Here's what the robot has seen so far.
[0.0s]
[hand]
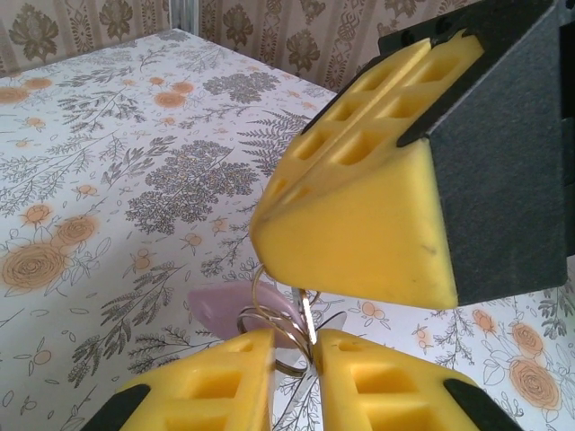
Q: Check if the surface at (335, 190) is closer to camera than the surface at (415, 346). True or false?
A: true
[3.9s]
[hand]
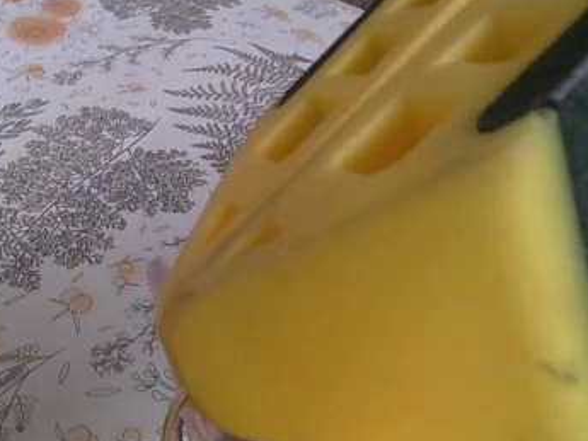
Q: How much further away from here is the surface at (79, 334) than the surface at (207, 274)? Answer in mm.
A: 215 mm
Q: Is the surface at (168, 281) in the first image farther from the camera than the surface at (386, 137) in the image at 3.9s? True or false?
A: true
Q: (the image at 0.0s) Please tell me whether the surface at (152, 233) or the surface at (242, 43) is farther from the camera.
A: the surface at (242, 43)
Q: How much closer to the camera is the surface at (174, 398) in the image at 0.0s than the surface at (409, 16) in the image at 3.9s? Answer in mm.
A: 20 mm
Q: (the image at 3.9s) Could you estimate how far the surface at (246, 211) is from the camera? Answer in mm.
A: 69 mm
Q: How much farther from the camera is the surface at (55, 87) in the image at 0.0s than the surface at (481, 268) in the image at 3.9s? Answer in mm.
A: 392 mm
